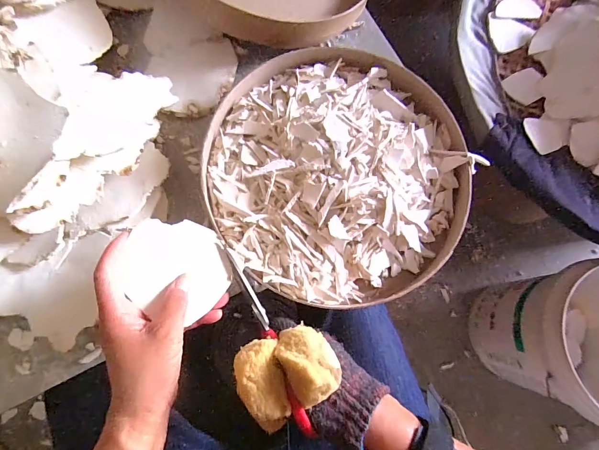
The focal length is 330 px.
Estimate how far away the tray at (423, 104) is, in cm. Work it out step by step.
Endpoints: (200, 176), (473, 176)
True size ~ 31.9 cm
Size in the image = 473 - 200 = 273 px
Depth = focal length * true size / size in the image = 330 * 31.9 / 273 = 38.6 cm
